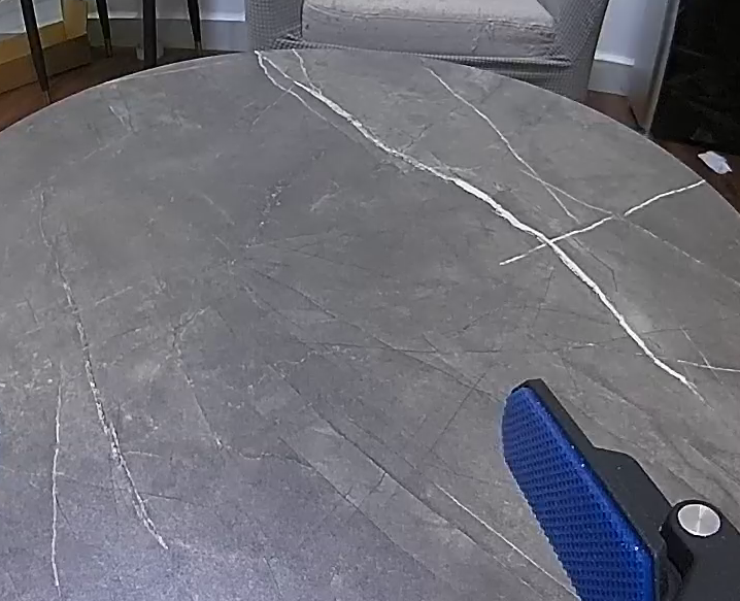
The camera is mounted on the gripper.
Q: distance between point (x=643, y=181) and point (x=294, y=465)? In inches, please.
Answer:
10.8 inches
If I drew a straight line from point (x=448, y=330) to point (x=731, y=378), how long would it be? In inches, please.
Answer:
5.2 inches
Could you estimate how far point (x=294, y=465) is from the camera? In inches, please.
Answer:
8.2 inches
Depth reading at point (x=713, y=110)? In inches, please.
Answer:
56.6 inches
Camera distance of point (x=731, y=378)? In inches, please.
Answer:
9.7 inches
